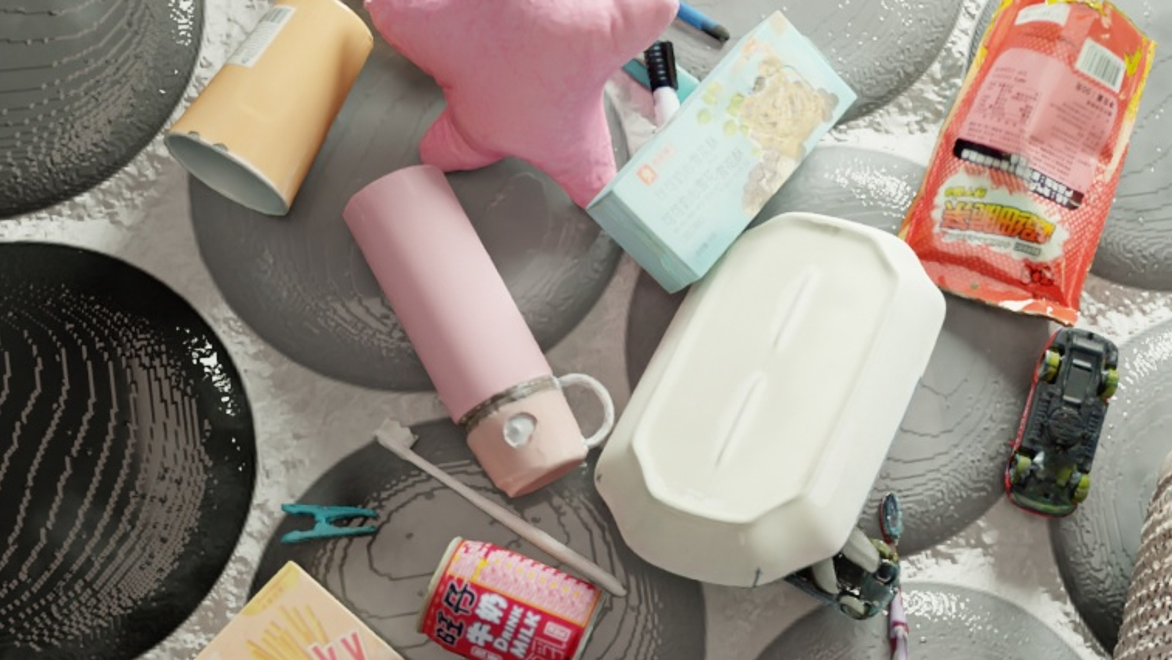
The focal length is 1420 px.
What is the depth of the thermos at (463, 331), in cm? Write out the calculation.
Edge pixels: (365, 186), (574, 467)
Physical size parallel to the image plane: about 20.9 cm
Apparent size = sqrt((574 - 365)^2 + (467 - 186)^2) = 350 px
Depth = focal length * physical size / apparent size = 1420 * 20.9 / 350 = 84.8 cm
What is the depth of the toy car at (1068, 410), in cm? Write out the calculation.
Edge pixels: (1087, 330), (1035, 513)
Physical size parallel to the image plane: about 12.1 cm
Apparent size = sqrt((1087 - 1035)^2 + (513 - 330)^2) = 190 px
Depth = focal length * physical size / apparent size = 1420 * 12.1 / 190 = 90.4 cm
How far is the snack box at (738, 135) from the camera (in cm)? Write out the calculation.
Edge pixels: (818, 48), (631, 256)
Physical size parallel to the image plane: about 17.2 cm
Apparent size = sqrt((818 - 631)^2 + (256 - 48)^2) = 280 px
Depth = focal length * physical size / apparent size = 1420 * 17.2 / 280 = 87.2 cm
